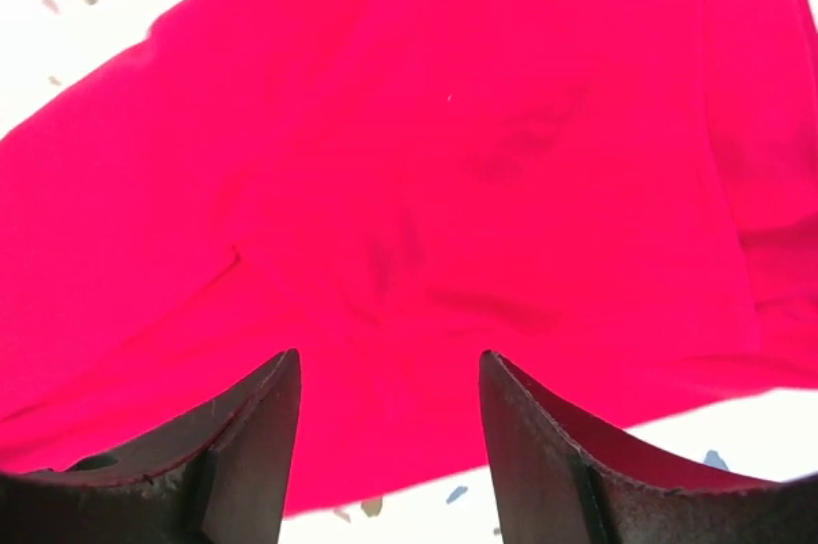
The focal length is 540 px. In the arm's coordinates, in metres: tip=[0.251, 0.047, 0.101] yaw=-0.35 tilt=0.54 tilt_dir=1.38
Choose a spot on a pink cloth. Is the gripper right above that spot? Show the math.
Pink cloth: at (387, 170)
Spot straight below the gripper: (410, 274)
Gap right in the picture ≈ -0.009 m
Gap up in the picture ≈ 0.043 m
Picture right, in the arm's axes = (cos(yaw), sin(yaw)) = (cos(-0.35), sin(-0.35)) = (0.939, -0.343)
Picture up, in the arm's axes = (-sin(yaw), cos(yaw)) = (0.343, 0.939)
Move = gap right × picture right + gap up × picture up = -0.009 × (0.939, -0.343) + 0.043 × (0.343, 0.939) = (0.006, 0.043) m
Target = tip + move = (0.251, 0.047) + (0.006, 0.043) = (0.257, 0.090) m
Distance to move = √(0.006² + 0.043²) = 0.043 m
Lined up (within 0.02 m)? 0.043 ≥ 0.02, so no
